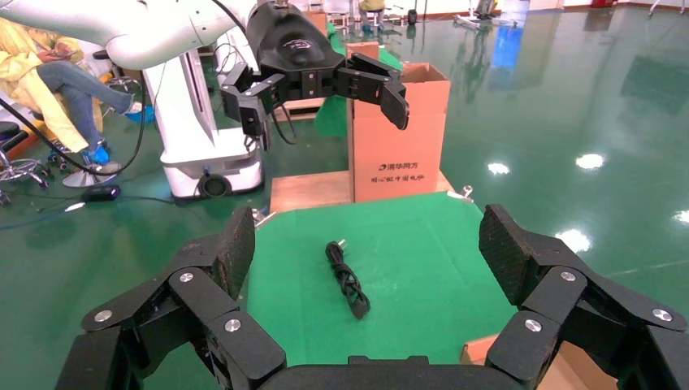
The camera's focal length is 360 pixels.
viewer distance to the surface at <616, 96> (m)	3.05
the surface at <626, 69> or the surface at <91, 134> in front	surface at <91, 134>
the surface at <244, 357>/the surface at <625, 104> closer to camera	surface at <244, 357>
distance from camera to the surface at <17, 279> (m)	1.69
